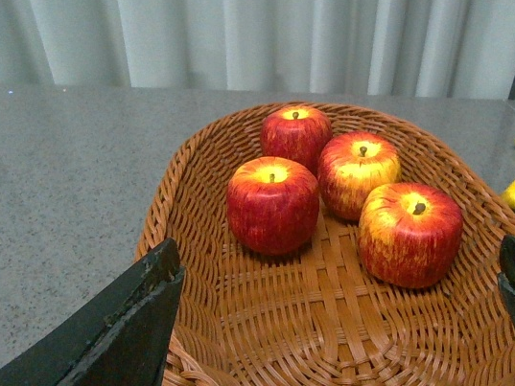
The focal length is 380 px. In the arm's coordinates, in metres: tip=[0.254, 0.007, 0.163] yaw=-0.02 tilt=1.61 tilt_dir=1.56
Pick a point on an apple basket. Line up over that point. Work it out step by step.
Apple basket: at (182, 176)
Spot straight below the gripper: below the picture
Offset right in the picture ≈ -0.099 m
Offset up in the picture ≈ 0.184 m
Picture right, in the arm's axes = (cos(yaw), sin(yaw)) = (cos(-0.02), sin(-0.02)) = (1.000, -0.020)
Picture up, in the arm's axes = (-sin(yaw), cos(yaw)) = (0.020, 1.000)
Move = offset right × picture right + offset up × picture up = -0.099 × (1.000, -0.020) + 0.184 × (0.020, 1.000) = (-0.095, 0.186) m
Target = tip + move = (0.254, 0.007) + (-0.095, 0.186) = (0.159, 0.193) m
Distance to move = √((-0.095)² + 0.186²) = 0.209 m
Lined up to begin with (within 0.02 m)? 0.209 ≥ 0.02, so no
